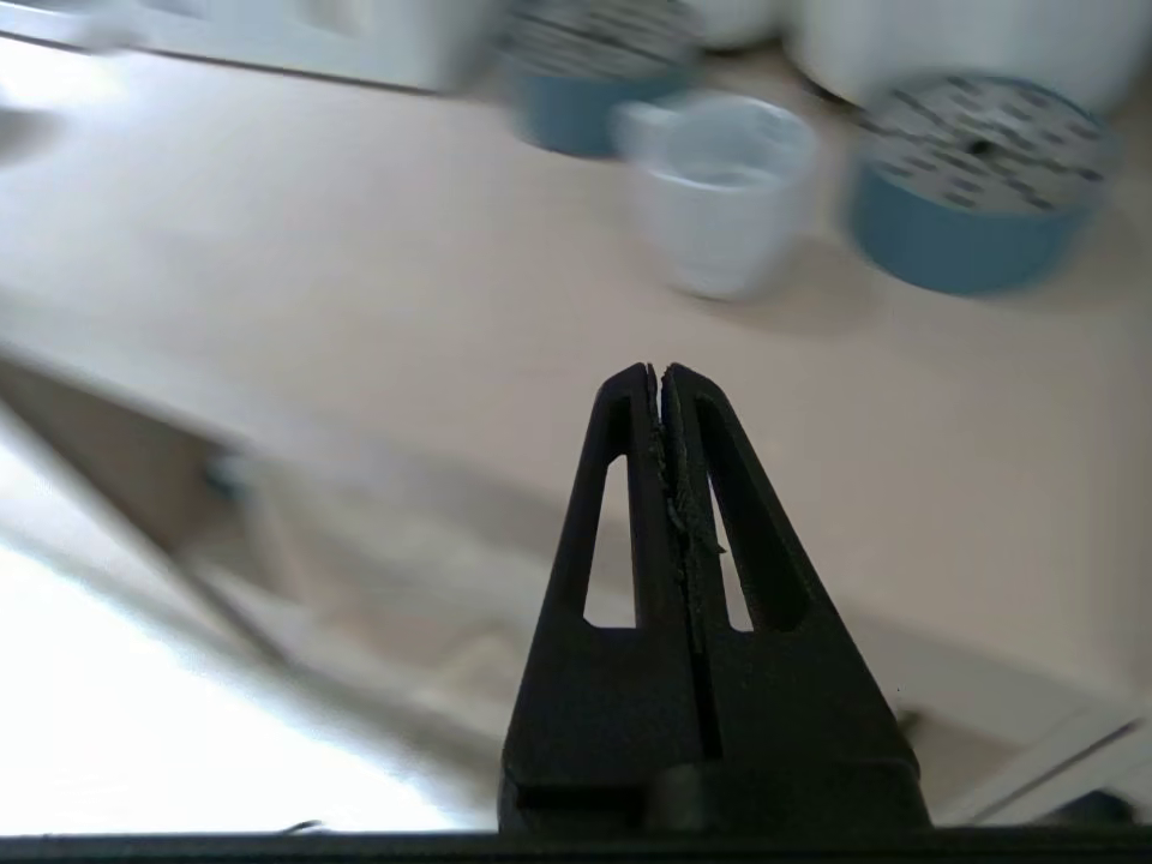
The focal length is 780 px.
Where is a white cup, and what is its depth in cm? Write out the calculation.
Location: (720, 151)
Opposite edges: (710, 94), (738, 298)
Apparent size = √((738 − 710)² + (298 − 94)²) = 206 px
Actual size ≈ 10.0 cm
Depth = focal length × actual size ÷ apparent size = 780 × 10.0 ÷ 206 = 37.9 cm
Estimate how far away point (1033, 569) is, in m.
0.30
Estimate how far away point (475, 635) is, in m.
0.79
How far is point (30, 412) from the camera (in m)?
0.69
